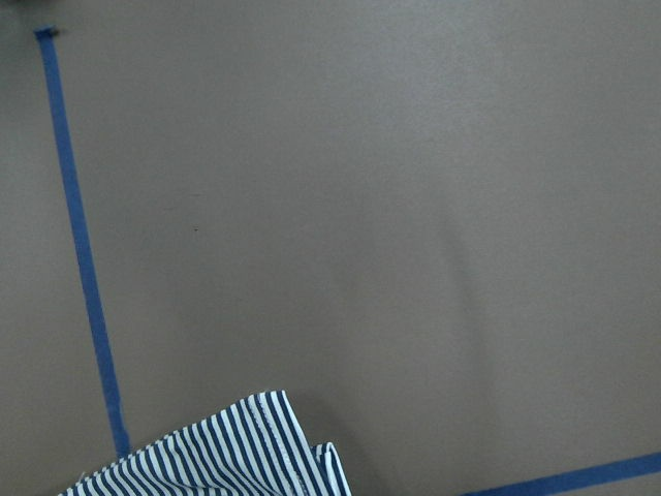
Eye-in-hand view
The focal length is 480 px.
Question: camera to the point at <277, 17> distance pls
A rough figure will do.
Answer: roughly 30 centimetres

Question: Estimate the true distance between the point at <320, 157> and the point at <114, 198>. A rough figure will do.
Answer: roughly 13 centimetres

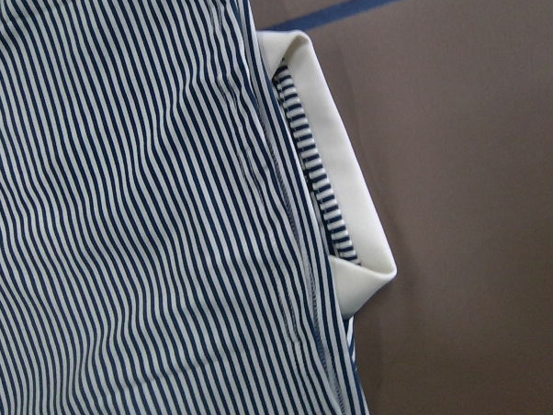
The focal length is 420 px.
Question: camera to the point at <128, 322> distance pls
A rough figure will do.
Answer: roughly 28 centimetres

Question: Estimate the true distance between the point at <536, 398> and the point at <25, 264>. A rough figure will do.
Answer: roughly 34 centimetres

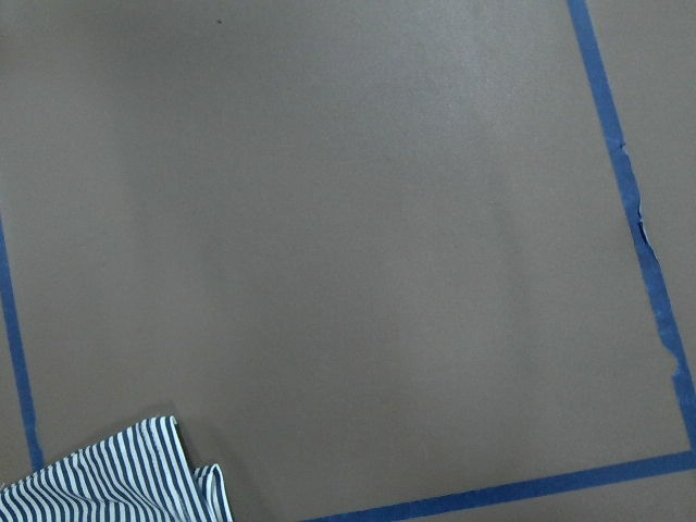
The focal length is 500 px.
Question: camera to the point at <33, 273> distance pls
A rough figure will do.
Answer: roughly 34 centimetres

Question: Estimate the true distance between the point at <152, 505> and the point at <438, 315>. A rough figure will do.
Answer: roughly 21 centimetres

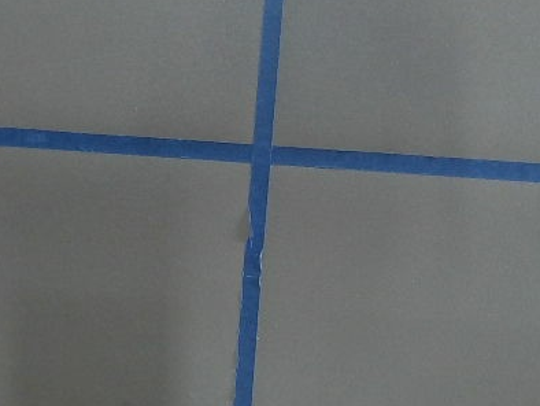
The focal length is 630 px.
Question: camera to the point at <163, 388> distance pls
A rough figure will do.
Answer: roughly 34 centimetres

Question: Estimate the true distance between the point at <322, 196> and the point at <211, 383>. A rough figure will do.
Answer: roughly 12 centimetres

